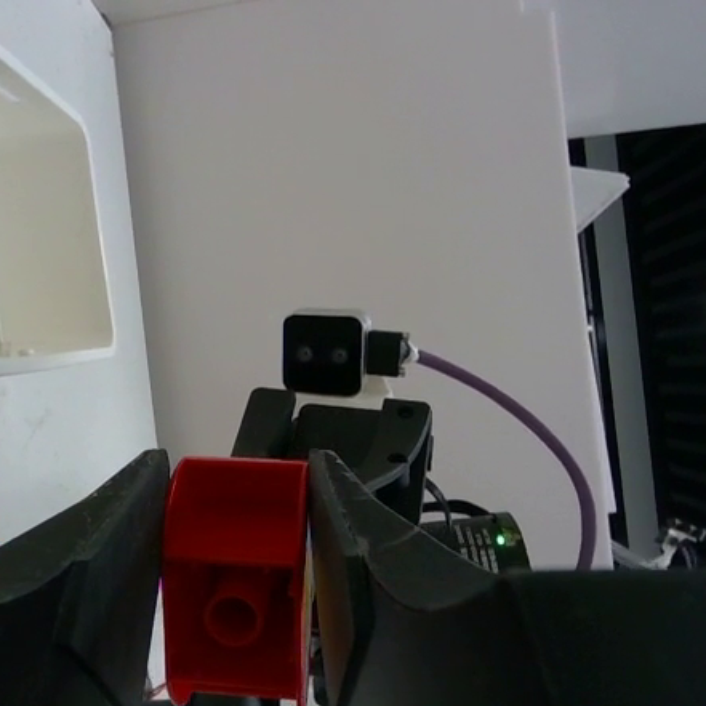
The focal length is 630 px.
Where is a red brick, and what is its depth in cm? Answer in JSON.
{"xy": [237, 585], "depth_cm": 13.0}
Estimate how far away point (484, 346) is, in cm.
76.1
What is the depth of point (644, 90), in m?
1.077
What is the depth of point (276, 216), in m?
0.787
